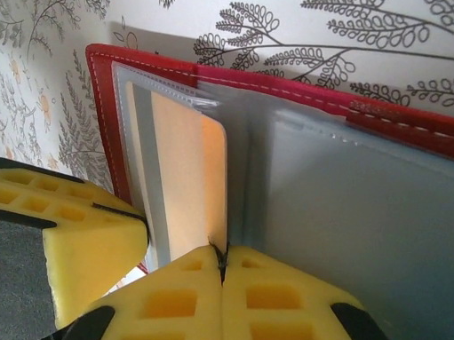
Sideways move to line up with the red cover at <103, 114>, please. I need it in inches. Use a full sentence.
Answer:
The side offset from the fingertips to the red cover at <103, 114> works out to 1.9 inches left.
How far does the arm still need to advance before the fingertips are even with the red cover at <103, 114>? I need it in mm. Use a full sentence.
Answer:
The red cover at <103, 114> lies ahead of the gripper tips, along the gripper axis, by 62 millimeters.
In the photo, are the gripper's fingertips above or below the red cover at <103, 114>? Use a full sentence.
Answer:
The gripper's fingertips appear below the red cover at <103, 114> in the photo.
